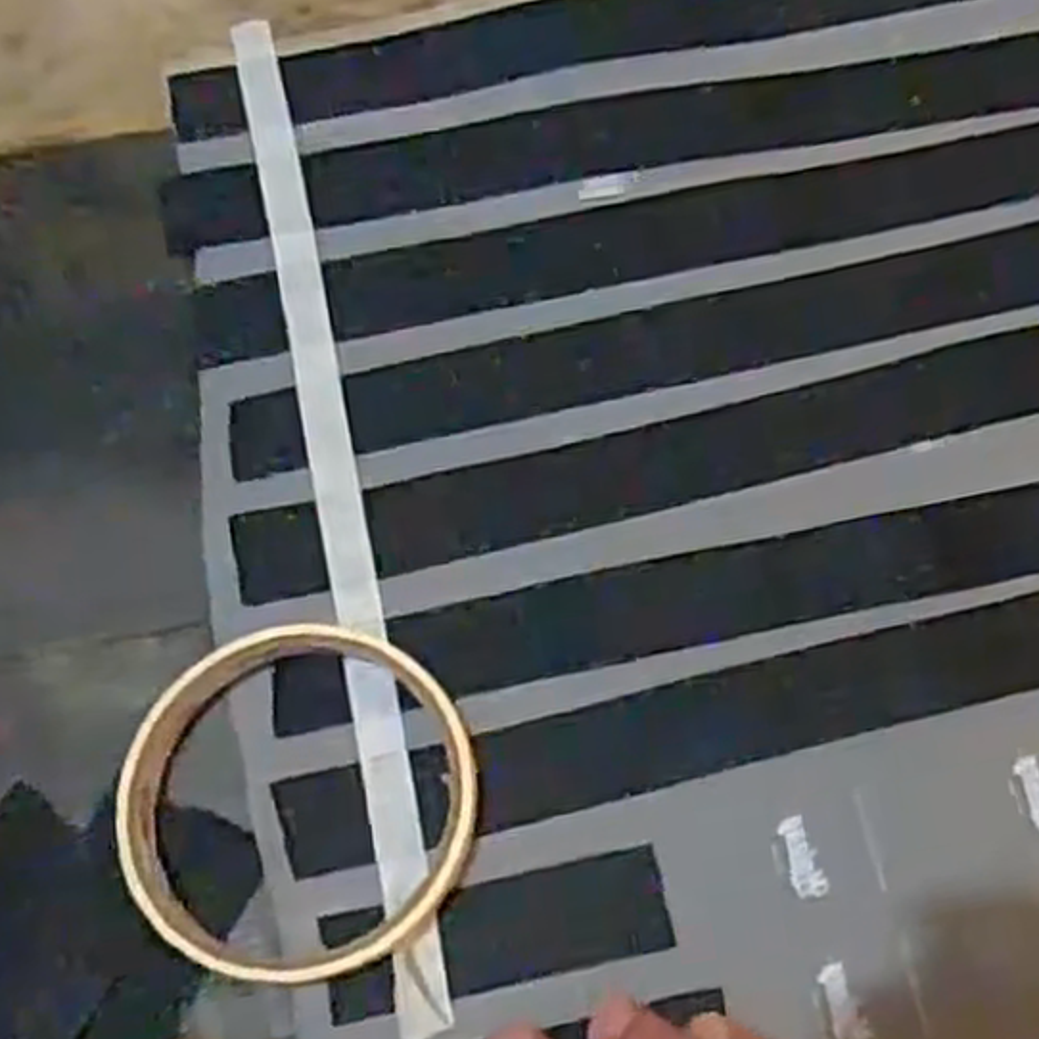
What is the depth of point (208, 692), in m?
0.32
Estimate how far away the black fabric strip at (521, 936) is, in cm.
32.7
